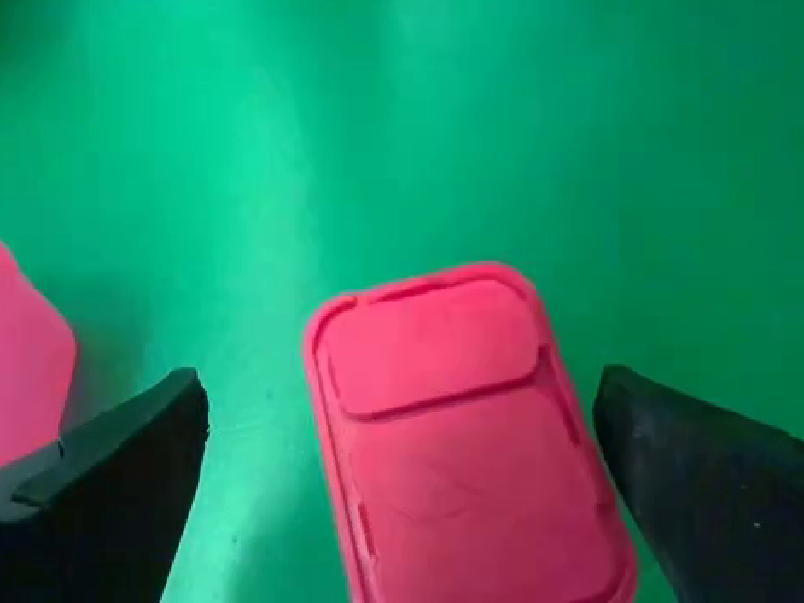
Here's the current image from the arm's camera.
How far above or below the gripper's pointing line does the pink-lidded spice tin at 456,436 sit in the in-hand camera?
down 0.003 metres
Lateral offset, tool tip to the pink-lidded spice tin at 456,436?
right 0.010 metres
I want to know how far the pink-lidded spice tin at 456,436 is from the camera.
0.103 metres
